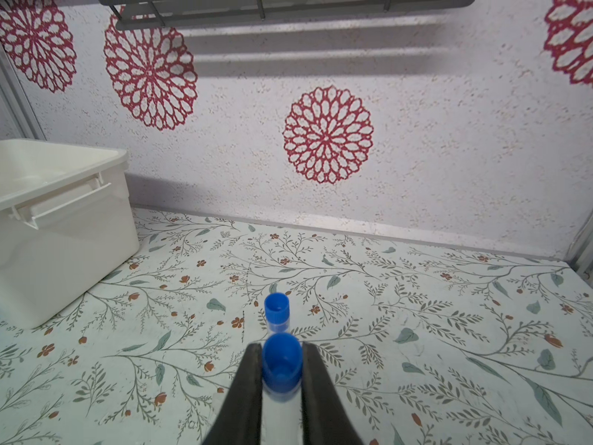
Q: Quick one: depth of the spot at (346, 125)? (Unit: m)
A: Estimated at 0.457 m.
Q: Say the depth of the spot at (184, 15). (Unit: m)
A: I'd estimate 0.339 m.
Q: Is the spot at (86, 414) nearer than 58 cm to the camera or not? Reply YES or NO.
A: YES
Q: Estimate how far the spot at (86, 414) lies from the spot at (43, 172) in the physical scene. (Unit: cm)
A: 45.9 cm or so.
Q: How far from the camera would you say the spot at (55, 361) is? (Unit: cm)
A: Close to 28.5 cm.
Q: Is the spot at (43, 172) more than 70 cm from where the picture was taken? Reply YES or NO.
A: NO
